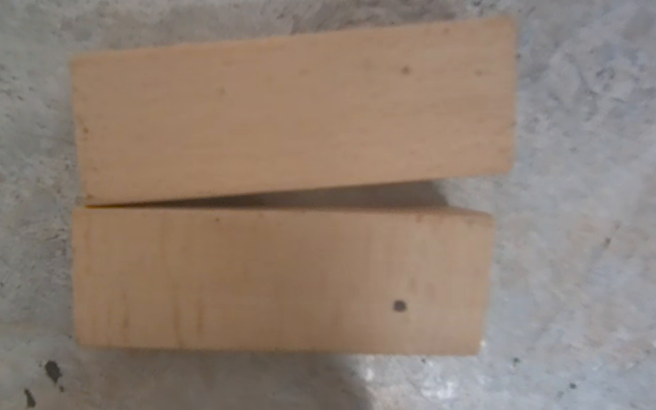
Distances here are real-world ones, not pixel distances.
Q1. Please compute the straight-line distance between pixel <621, 309> and pixel <248, 254>. Answer in a sentence.
A1. A straight line from pixel <621, 309> to pixel <248, 254> would be 3.2in long.

Q2. what depth is pixel <337, 97> at
Answer in a sentence.
A2. The camera is separated from pixel <337, 97> by 3.1in.

Q3. Estimate the distance between the camera and pixel <316, 100>. Answer in a sentence.
A3. Pixel <316, 100> is at a depth of 3.1in.

Q4. How far away from the viewer does pixel <621, 309> sit? Answer in a sentence.
A4. By my estimate, pixel <621, 309> is 4.5in from the camera.

Q5. What's the camera depth reading for pixel <154, 362>? Answer in a sentence.
A5. The depth at pixel <154, 362> is 3.5in.

Q6. Could you estimate how far pixel <248, 254> is from the camera? Answer in a sentence.
A6. The depth at pixel <248, 254> is 3.1in.

Q7. How far is pixel <337, 97> to pixel <414, 302>? Answer in a sentence.
A7. The segment joining pixel <337, 97> and pixel <414, 302> has a length of 1.4in.

